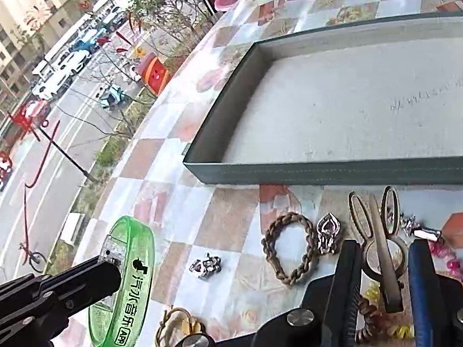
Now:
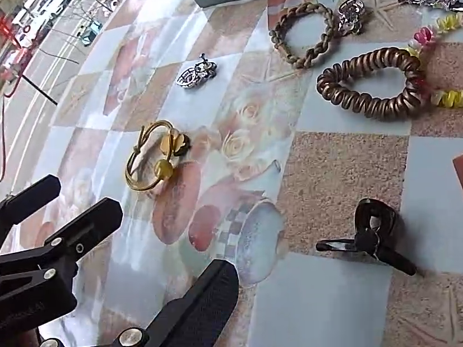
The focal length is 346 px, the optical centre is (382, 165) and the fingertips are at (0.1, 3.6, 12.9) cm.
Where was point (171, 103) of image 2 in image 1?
[186, 286]
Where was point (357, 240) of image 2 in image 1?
out of view
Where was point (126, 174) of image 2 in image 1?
[156, 340]
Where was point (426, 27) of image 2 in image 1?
[390, 258]
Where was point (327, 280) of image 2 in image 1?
out of view
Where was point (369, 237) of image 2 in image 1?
out of view
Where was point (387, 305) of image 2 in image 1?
out of view
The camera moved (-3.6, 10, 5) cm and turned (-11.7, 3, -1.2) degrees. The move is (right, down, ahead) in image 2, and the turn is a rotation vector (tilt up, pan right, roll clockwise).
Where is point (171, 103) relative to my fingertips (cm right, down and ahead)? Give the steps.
Match in image 1: (186, 286)
Lens distortion: too large to triangulate
Estimated depth: about 22.6 cm
Right of the camera: about -16.1 cm
Down from the camera: about -4.8 cm
From the fingertips = (right, down, depth) - fingertips = (-16.1, -4.8, 22.6) - (0.1, 3.6, 12.9) = (-16.2, -8.4, 9.7) cm
Between the fingers? no
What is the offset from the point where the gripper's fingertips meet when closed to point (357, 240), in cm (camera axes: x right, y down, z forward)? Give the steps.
Match in image 1: out of view, so can't triangulate
Estimated depth: about 14.0 cm
Right of the camera = (x - centre x) * depth / focal length = (357 - 382) * 14.0 / 346 = -1.0 cm
Down from the camera = (y - centre y) * depth / focal length = (240 - 165) * 14.0 / 346 = 3.0 cm
From the fingertips = (right, down, depth) - fingertips = (-1.0, 3.0, 14.0) - (0.1, 3.6, 12.9) = (-1.1, -0.6, 1.1) cm
Between the fingers? maybe
